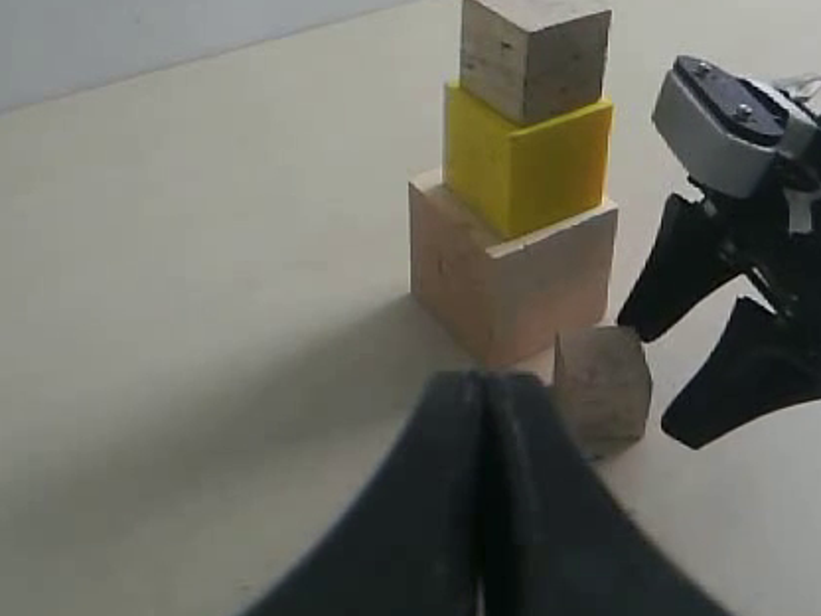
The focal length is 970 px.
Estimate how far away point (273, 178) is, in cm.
64.9
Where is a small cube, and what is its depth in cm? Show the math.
Position in the image: (535, 32)
Edge pixels: (462, 47), (604, 53)
Size in pixels = √((604 - 462)² + (53 - 47)²) = 142 px
Real size ≈ 6.6 cm
Depth = focal length × real size / size in pixels = 970 × 6.6 / 142 = 45.1 cm
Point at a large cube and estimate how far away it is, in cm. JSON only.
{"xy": [506, 297], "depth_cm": 48.2}
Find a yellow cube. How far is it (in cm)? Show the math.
Position in the image: (527, 178)
Edge pixels: (445, 157), (604, 174)
Size in pixels = √((604 - 445)² + (174 - 157)²) = 160 px
Real size ≈ 8.1 cm
Depth = focal length × real size / size in pixels = 970 × 8.1 / 160 = 49.1 cm
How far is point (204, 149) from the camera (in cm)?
67.8
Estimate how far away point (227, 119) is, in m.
0.710
